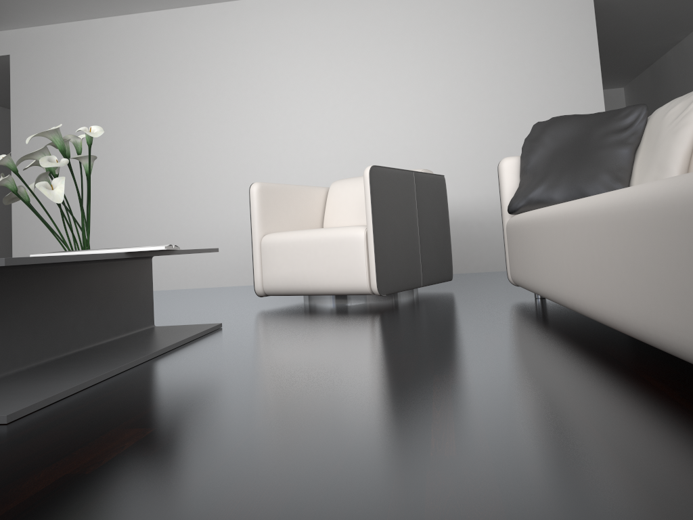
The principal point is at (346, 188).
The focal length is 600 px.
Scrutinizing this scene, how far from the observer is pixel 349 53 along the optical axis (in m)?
5.08

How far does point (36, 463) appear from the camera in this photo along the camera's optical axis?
90cm

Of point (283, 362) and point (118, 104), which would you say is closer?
point (283, 362)

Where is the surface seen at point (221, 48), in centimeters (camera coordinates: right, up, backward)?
(-110, 124, -526)

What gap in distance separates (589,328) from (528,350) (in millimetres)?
386

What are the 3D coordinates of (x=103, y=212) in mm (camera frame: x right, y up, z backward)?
(-2161, -218, -5307)

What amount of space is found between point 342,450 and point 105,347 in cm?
132

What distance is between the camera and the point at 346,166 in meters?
5.00

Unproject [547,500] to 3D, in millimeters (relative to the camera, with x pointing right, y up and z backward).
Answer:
(224, -349, -666)

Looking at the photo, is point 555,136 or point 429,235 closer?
point 555,136

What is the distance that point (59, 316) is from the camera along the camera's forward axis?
1.79 meters

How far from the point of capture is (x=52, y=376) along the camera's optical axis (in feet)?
4.91

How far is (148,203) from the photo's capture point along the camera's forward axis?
525 centimetres

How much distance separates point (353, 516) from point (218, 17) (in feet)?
16.8

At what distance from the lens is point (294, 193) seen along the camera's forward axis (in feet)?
11.2

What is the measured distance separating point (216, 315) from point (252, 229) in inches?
20.5

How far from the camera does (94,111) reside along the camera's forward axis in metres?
5.40

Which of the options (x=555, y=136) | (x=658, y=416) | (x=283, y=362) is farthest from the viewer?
(x=555, y=136)

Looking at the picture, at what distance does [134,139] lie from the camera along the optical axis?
209 inches

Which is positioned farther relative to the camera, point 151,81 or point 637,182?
point 151,81

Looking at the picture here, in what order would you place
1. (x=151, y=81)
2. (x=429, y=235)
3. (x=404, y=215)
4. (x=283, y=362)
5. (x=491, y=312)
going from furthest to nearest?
1. (x=151, y=81)
2. (x=429, y=235)
3. (x=404, y=215)
4. (x=491, y=312)
5. (x=283, y=362)

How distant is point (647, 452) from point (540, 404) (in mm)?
258

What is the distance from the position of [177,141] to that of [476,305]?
11.5 feet
